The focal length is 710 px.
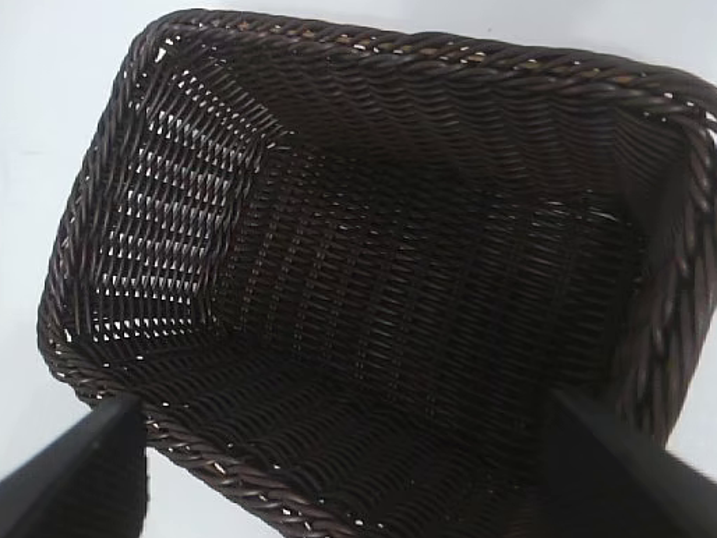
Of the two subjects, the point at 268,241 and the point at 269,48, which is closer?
the point at 269,48

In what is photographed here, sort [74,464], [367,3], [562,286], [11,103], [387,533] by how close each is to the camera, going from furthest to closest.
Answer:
[11,103], [367,3], [562,286], [387,533], [74,464]

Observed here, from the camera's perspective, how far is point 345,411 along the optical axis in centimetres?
34.3

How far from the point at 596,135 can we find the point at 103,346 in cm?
25.5

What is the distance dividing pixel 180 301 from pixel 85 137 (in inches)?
7.80

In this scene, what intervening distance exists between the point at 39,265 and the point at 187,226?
179 mm

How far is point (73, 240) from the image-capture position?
1.202 feet

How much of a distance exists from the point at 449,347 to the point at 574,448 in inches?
9.35

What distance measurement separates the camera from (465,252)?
1.165ft

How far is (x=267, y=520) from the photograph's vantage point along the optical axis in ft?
0.856

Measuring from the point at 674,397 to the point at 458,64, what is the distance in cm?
13.7

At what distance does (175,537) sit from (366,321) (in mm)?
165

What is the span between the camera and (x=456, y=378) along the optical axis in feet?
1.114

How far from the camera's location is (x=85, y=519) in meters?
0.095

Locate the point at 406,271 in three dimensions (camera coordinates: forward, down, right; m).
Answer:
(0.366, 0.001, 0.025)

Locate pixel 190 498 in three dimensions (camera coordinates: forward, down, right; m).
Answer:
(0.400, 0.129, -0.094)

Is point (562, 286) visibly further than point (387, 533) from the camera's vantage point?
Yes

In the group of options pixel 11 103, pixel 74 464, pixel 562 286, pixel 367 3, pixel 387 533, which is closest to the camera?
pixel 74 464

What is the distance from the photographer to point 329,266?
38.6 cm

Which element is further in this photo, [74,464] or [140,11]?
[140,11]

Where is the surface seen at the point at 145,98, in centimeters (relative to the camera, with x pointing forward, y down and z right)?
(37.0, -8.9, -11.1)

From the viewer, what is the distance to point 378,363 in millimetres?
359

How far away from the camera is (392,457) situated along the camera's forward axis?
30.6 cm
